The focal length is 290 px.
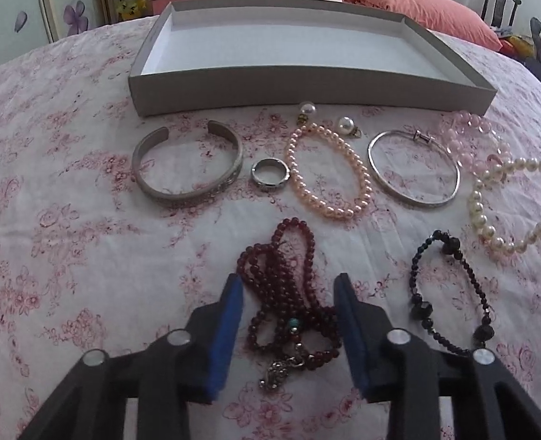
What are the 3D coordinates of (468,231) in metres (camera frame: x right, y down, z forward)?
(0.124, 0.008, 0.154)

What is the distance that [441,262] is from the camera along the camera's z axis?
14.2 cm

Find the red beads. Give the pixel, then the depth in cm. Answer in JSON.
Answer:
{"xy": [285, 282], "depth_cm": 12.9}

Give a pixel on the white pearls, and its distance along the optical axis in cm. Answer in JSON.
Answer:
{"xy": [510, 206], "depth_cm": 16.9}

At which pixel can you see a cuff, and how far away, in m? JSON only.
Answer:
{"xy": [188, 168], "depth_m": 0.168}

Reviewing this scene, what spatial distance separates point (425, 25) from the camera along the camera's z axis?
2.949 feet

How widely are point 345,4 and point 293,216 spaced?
1.091ft

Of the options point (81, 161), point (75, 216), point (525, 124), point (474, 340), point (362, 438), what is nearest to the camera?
point (362, 438)

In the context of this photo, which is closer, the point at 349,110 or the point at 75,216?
the point at 75,216

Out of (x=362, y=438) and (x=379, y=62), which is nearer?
(x=362, y=438)

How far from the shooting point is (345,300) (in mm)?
98

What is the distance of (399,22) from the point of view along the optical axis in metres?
0.322

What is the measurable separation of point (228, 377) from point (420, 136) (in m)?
0.203

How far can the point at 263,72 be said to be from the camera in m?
0.177

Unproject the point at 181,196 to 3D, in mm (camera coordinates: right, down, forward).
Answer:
(-48, -12, 151)

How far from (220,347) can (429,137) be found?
0.207 metres

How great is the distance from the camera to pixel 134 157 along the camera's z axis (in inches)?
6.35

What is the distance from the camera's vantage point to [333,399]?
10.4 centimetres

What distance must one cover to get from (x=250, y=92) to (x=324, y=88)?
53mm

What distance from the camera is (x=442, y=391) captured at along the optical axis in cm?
5.9

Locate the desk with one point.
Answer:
(28, 258)
